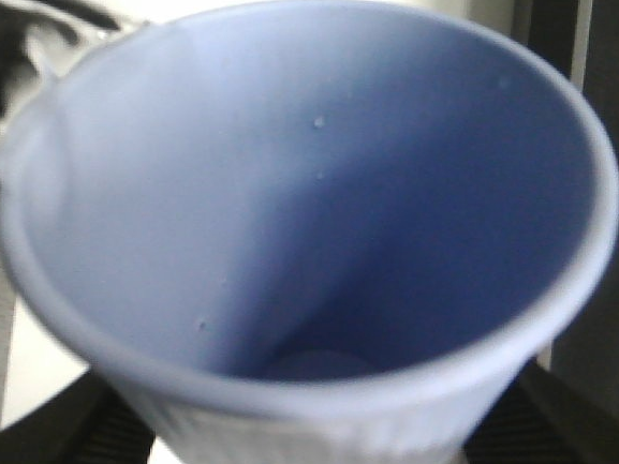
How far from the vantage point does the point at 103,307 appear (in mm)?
84

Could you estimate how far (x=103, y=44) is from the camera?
129 millimetres

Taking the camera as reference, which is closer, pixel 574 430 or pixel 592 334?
pixel 574 430

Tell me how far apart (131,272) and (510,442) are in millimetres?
66

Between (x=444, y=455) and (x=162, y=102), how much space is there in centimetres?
7.4

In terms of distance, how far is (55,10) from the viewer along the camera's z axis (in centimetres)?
13.9

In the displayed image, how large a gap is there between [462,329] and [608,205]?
50 mm

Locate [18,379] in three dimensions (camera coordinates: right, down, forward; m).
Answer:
(-0.205, 0.104, 0.380)

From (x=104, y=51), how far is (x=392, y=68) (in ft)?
0.167

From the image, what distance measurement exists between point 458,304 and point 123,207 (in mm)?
69

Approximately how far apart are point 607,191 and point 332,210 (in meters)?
0.067

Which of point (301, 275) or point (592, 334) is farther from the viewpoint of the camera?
point (592, 334)

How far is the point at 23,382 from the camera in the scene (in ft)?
1.246

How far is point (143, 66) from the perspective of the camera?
91mm

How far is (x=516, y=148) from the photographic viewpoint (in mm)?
87

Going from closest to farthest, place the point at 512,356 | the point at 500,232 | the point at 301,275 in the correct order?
the point at 512,356
the point at 500,232
the point at 301,275

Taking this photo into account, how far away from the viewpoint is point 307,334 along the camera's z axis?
153mm

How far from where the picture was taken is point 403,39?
0.313 feet

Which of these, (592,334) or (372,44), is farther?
(592,334)

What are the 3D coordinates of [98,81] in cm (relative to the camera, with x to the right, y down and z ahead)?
(-3.4, -2.4, 8.5)

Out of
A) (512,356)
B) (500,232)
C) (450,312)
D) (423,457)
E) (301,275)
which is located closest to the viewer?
(512,356)

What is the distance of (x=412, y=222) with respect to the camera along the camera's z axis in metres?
0.117

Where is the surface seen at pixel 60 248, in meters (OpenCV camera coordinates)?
(-0.034, 0.002, 0.073)
